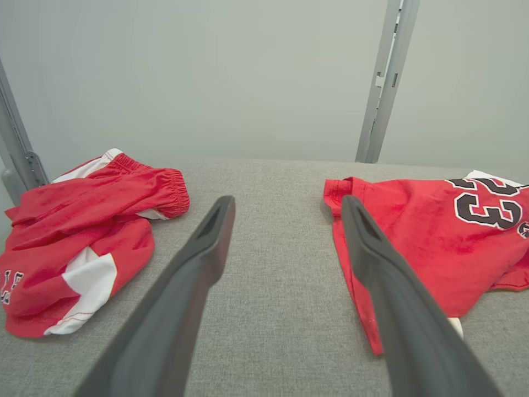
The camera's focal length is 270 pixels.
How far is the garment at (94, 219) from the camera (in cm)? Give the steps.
True size ≈ 18.2 cm
Opposite edges: (3, 307), (149, 167)
Size in pixels = √((149 - 3)² + (307 - 167)²) = 202 px
Depth = focal length × true size / size in pixels = 270 × 18.2 / 202 = 24.3 cm
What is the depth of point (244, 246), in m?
0.284
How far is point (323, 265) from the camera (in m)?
0.268
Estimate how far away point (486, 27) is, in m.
0.655
